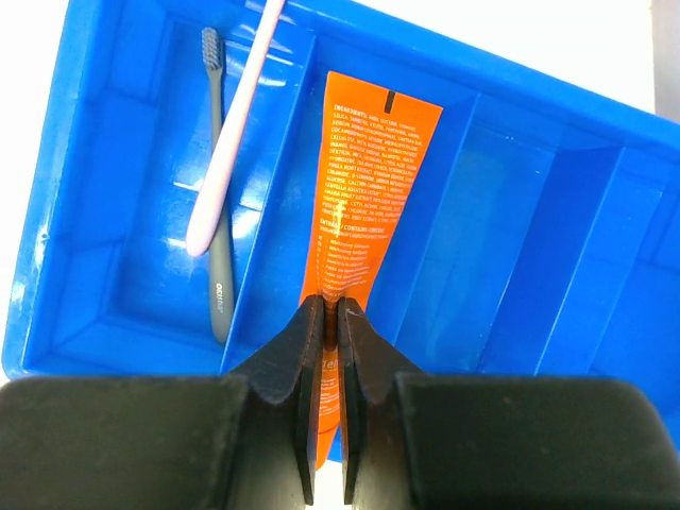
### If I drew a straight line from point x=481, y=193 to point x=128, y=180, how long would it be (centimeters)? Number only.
21.2

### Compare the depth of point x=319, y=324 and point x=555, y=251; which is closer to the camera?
point x=319, y=324

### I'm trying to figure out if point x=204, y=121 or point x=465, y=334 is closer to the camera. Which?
point x=204, y=121

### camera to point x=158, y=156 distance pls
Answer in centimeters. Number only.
24.6

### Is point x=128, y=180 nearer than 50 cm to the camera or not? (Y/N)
Y.

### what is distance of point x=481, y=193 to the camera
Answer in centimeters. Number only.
26.5

